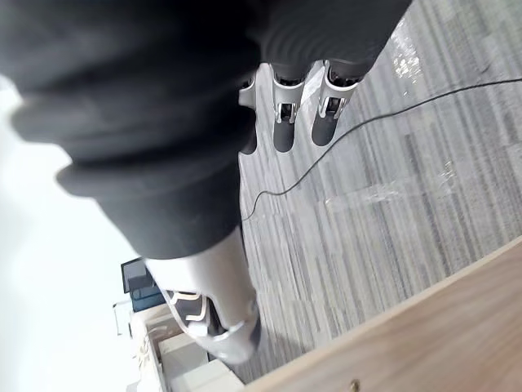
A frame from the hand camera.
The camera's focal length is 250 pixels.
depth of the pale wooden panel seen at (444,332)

Roughly 0.235 m

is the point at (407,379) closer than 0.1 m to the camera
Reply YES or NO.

NO

